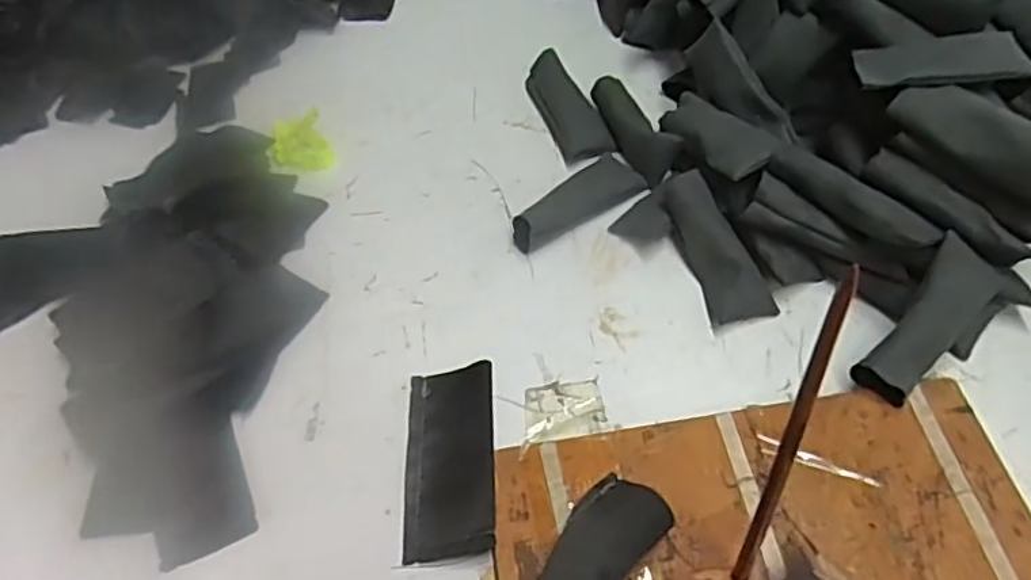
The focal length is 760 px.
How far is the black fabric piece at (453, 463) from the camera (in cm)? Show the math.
Opposite edges: (448, 371), (448, 559)
True size ~ 10.7 cm
Apparent size = 559 - 371 = 188 px
Depth = focal length * true size / apparent size = 760 * 10.7 / 188 = 43.3 cm
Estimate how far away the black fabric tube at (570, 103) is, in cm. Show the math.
Opposite edges: (539, 55), (594, 156)
True size ~ 9.1 cm
Apparent size = sqrt((594 - 539)**2 + (156 - 55)**2) = 115 px
Depth = focal length * true size / apparent size = 760 * 9.1 / 115 = 60.1 cm
